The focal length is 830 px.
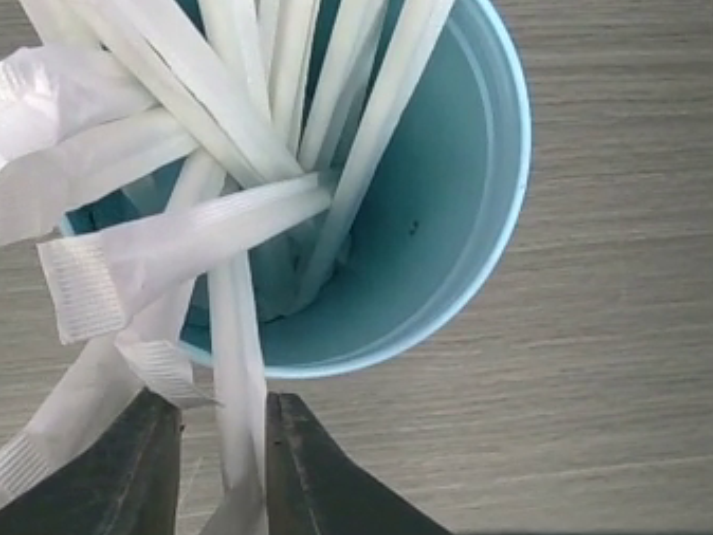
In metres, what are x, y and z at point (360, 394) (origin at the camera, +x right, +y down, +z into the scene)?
(0.001, 0.052, 0.342)

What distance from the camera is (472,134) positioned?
0.205 metres

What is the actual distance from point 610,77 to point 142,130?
0.271 metres

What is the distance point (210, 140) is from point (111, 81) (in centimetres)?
2.2

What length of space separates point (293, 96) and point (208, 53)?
2.2 centimetres

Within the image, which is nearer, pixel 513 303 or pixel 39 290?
pixel 39 290

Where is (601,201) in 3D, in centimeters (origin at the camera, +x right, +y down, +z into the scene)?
(10.2, -2.7, 36.9)

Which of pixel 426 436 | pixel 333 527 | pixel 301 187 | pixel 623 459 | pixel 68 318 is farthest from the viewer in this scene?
pixel 623 459

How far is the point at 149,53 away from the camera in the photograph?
0.144 m

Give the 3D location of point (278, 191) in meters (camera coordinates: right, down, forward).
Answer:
(-0.016, -0.015, 0.163)

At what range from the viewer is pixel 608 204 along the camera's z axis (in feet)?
1.213

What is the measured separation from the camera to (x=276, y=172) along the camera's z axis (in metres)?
0.165

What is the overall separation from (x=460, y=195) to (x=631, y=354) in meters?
0.194

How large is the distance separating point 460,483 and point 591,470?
5.9 centimetres

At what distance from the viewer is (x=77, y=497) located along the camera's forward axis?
0.290 ft

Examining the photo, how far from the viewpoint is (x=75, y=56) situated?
0.136m

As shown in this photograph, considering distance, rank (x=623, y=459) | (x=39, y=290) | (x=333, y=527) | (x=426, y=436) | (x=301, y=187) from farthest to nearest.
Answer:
(x=623, y=459), (x=426, y=436), (x=39, y=290), (x=301, y=187), (x=333, y=527)

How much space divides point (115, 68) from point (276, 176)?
0.126 feet

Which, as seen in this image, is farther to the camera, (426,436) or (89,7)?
(426,436)

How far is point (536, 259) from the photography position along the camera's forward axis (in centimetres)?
36.1

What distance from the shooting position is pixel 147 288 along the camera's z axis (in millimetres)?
130

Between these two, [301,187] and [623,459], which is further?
[623,459]

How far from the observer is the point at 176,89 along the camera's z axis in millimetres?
148
